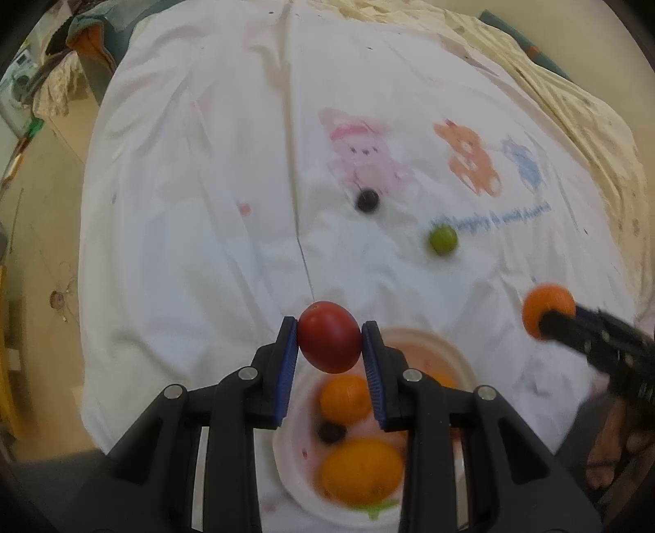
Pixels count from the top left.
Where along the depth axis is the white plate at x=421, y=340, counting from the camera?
Approximately 20.9 cm
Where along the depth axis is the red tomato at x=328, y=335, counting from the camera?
Approximately 11.0 cm
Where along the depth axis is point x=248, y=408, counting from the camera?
Approximately 6.7 cm
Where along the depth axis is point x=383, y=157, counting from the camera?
Approximately 28.7 cm
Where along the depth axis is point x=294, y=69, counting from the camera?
Approximately 27.2 cm
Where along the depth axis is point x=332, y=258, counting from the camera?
Approximately 23.4 cm
